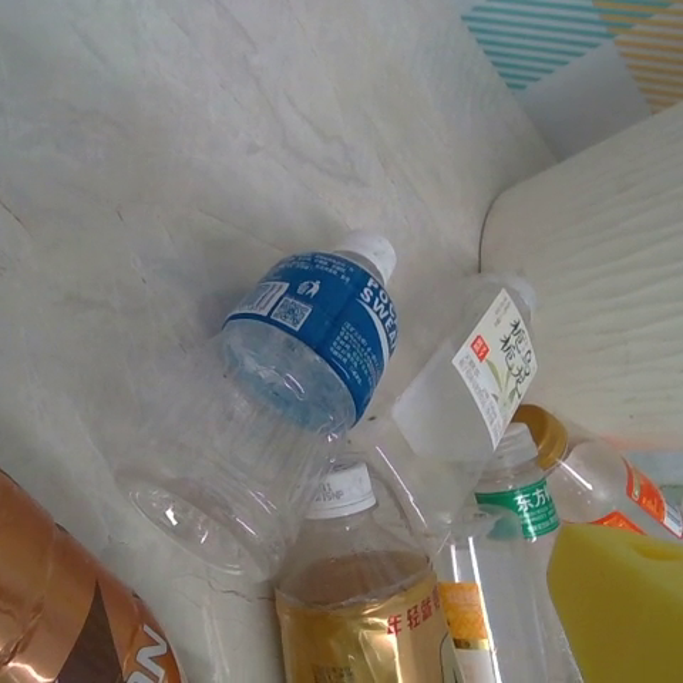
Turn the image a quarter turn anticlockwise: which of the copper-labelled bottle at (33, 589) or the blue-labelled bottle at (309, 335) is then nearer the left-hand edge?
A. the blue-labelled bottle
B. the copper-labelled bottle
A
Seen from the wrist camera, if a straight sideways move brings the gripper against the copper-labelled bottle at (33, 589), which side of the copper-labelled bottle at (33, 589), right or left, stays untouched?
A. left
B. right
A
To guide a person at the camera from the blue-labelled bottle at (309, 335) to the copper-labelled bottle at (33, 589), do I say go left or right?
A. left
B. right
A
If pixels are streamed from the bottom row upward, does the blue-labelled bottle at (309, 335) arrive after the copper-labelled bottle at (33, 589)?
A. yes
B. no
A
